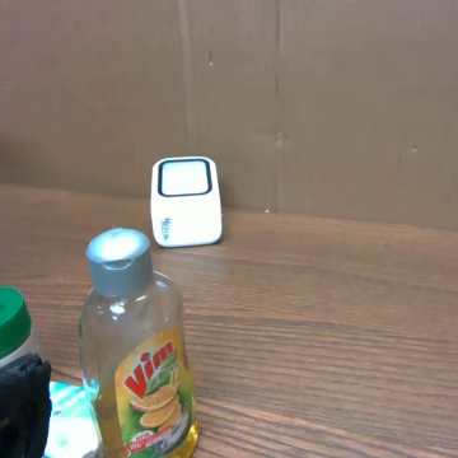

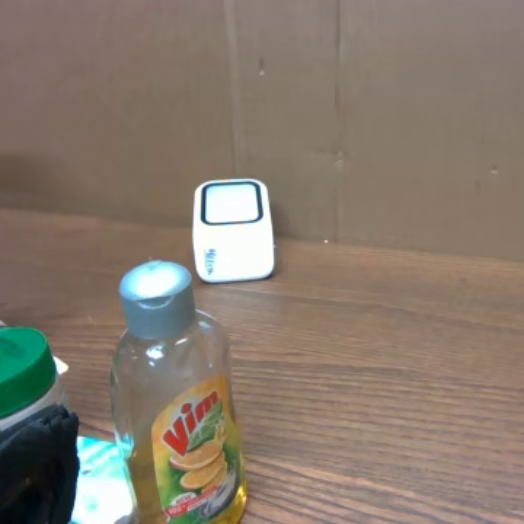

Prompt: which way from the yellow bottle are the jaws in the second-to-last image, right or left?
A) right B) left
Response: A

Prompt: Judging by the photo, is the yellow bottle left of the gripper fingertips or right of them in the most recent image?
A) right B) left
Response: B

